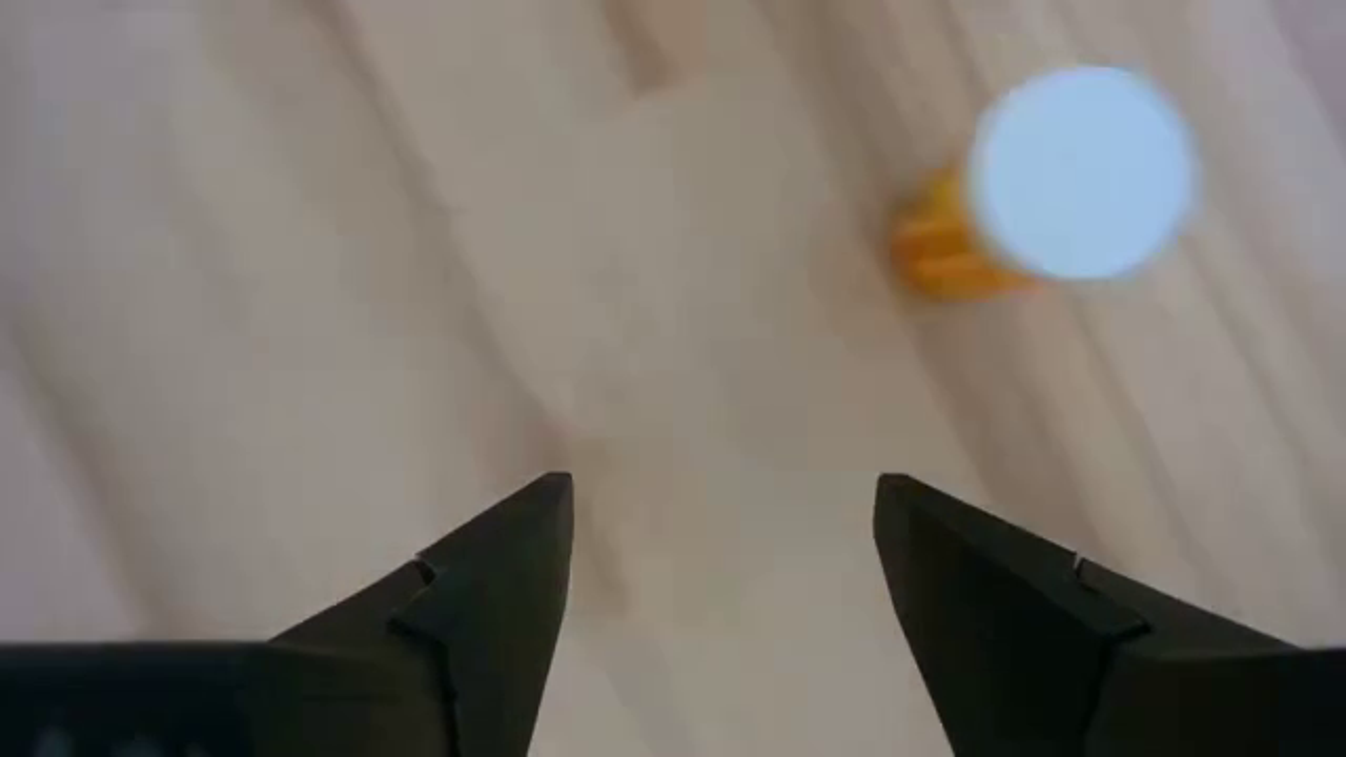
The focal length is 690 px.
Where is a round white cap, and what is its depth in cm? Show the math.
Location: (1082, 165)
Endpoints: (968, 173), (1197, 173)
Span in the image = 1197 − 968 = 229 px
Actual span ≈ 4.4 cm
Distance from the camera = focal length × actual span ÷ span in the image = 690 × 4.4 ÷ 229 = 13.3 cm
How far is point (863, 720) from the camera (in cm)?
20.4
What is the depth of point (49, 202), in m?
0.203
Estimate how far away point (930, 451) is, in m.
0.205
